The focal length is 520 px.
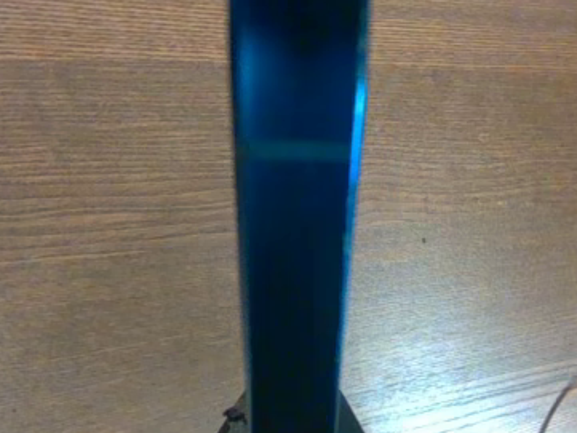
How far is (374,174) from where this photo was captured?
353mm

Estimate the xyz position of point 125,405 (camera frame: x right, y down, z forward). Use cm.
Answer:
(-9.4, 10.8, 29.7)

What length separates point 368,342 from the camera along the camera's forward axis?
1.172 ft

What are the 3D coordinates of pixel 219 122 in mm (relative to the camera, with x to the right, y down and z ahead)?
(-40, -56, 310)

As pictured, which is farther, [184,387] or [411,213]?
[411,213]

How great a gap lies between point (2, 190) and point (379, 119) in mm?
230

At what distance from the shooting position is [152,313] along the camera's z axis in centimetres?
30.0

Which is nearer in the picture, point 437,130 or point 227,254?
point 227,254

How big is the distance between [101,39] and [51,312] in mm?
149

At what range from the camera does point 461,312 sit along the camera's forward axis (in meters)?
0.388

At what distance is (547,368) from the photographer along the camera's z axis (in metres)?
0.427

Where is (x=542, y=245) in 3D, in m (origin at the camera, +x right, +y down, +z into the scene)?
(0.208, 0.024, 0.417)

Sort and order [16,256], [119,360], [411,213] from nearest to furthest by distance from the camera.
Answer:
[16,256] < [119,360] < [411,213]

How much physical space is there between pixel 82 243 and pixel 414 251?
0.720 feet

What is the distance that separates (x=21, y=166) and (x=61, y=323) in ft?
0.281

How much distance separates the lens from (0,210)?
26.8cm

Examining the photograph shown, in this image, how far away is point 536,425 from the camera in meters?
0.426

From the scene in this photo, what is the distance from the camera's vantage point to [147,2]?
0.291 metres

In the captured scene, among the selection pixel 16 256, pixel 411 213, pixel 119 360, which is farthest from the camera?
pixel 411 213

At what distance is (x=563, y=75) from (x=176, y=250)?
0.337 m

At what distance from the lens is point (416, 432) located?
37.7 cm

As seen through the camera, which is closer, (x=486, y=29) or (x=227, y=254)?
(x=227, y=254)

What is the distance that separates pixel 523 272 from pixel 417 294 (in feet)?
0.342
